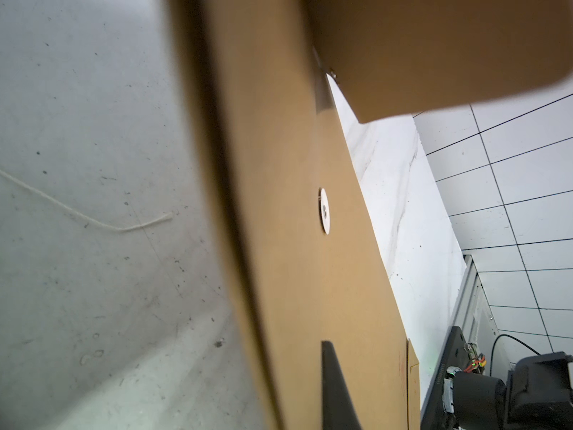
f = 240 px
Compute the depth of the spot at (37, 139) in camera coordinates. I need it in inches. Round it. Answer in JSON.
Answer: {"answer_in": 5}
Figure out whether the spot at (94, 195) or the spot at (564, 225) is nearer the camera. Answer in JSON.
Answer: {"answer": "spot at (94, 195)"}
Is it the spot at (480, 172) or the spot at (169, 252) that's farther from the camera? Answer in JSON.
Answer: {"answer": "spot at (480, 172)"}
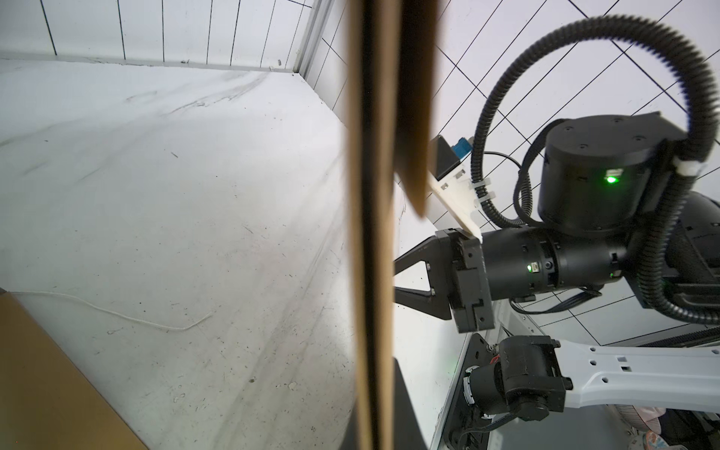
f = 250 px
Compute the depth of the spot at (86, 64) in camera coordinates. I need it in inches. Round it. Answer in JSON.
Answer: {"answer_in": 14}
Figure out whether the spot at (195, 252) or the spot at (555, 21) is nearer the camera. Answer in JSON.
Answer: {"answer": "spot at (195, 252)"}
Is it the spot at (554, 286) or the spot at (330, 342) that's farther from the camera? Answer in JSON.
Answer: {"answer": "spot at (330, 342)"}
